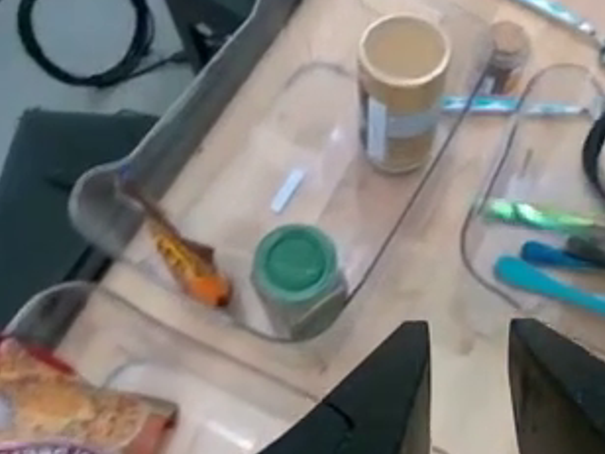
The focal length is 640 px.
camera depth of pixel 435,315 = 0.430 meters
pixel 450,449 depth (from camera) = 0.390 meters
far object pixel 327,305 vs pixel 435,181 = pixel 435,181
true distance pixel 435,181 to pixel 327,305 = 0.173 meters
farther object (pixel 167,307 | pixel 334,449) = pixel 167,307
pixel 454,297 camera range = 0.433 meters
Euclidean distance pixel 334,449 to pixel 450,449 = 0.359 meters
